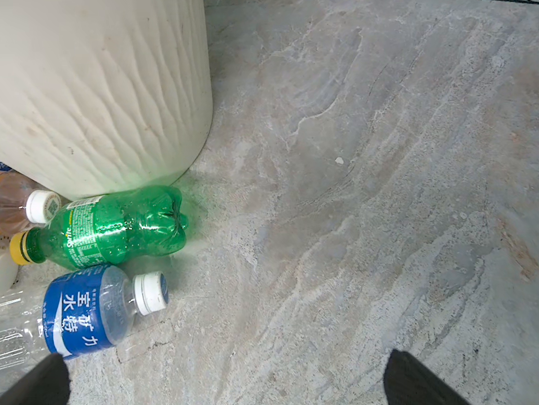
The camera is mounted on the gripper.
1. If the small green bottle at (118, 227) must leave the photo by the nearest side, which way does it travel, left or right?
left
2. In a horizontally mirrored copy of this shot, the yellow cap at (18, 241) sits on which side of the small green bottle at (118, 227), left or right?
right
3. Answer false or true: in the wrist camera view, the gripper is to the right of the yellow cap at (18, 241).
true
